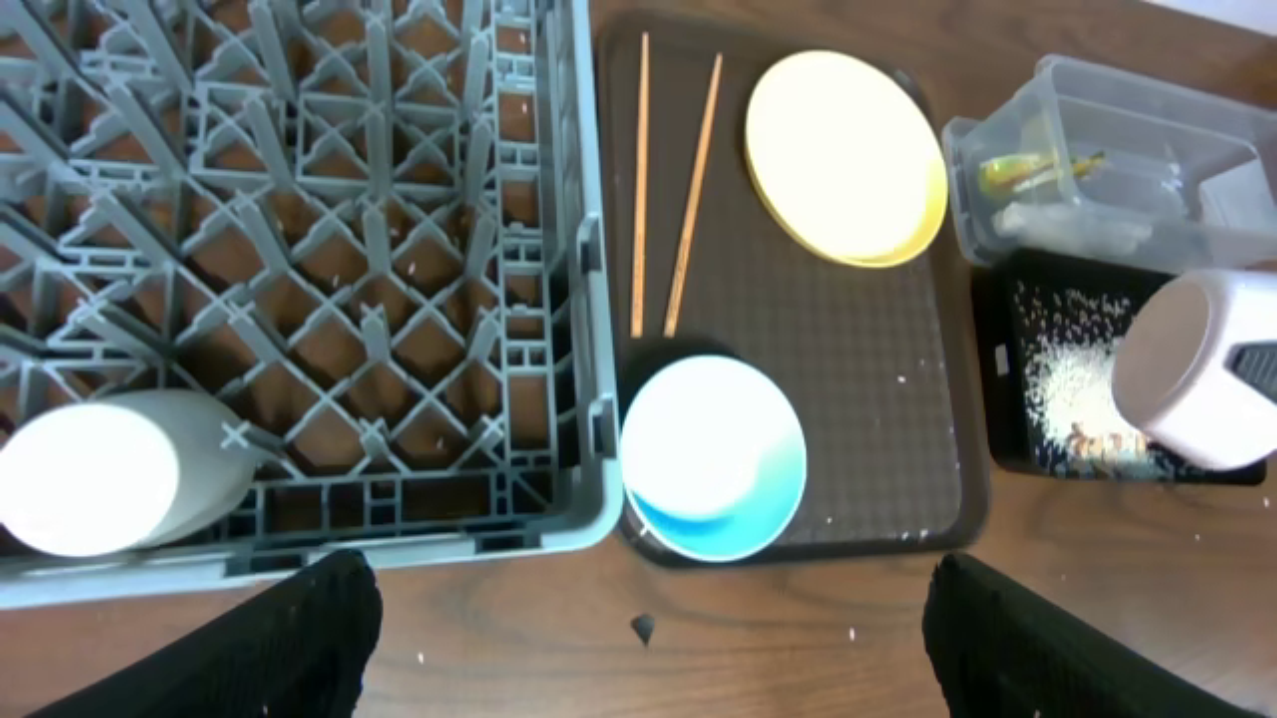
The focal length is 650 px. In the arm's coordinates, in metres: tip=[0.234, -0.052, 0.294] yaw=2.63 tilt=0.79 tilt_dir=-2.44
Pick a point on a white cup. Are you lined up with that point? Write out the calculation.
White cup: at (110, 475)
Spot straight below the gripper: (484, 554)
Offset right in the picture ≈ -0.140 m
Offset up in the picture ≈ 0.028 m
Picture right, in the arm's axes = (cos(yaw), sin(yaw)) = (cos(2.63), sin(2.63)) = (-0.872, 0.490)
Picture up, in the arm's axes = (-sin(yaw), cos(yaw)) = (-0.490, -0.872)
Move = offset right · picture right + offset up · picture up = -0.140 · (-0.872, 0.490) + 0.028 · (-0.490, -0.872) = (0.108, -0.093) m
New position = tip + move = (0.234, -0.052) + (0.108, -0.093) = (0.342, -0.145) m
Length of the move = √(0.108² + (-0.093)²) = 0.143 m
Lined up (within 0.02 m)? 0.143 ≥ 0.02, so no
